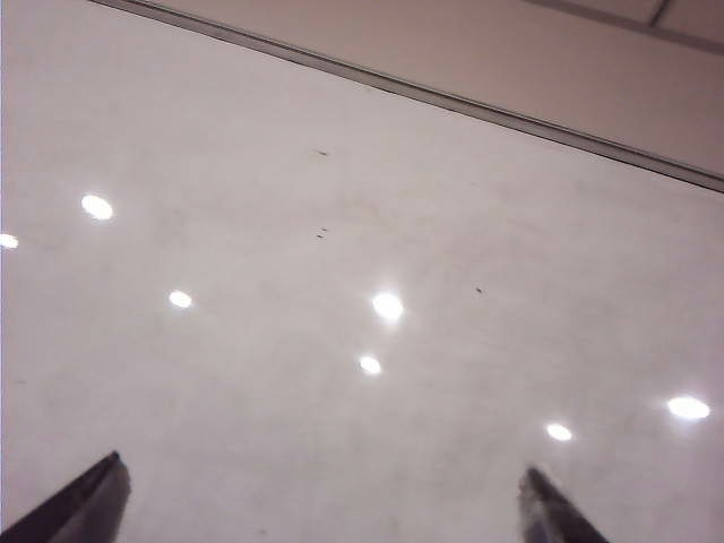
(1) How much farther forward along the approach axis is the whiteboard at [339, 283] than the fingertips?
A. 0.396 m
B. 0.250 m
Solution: B. 0.250 m
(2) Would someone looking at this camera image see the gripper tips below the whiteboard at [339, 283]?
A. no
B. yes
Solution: B. yes
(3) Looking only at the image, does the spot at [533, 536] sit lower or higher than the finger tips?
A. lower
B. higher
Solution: A. lower
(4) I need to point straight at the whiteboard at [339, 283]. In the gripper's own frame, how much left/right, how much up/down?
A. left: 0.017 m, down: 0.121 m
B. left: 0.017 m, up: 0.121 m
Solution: A. left: 0.017 m, down: 0.121 m
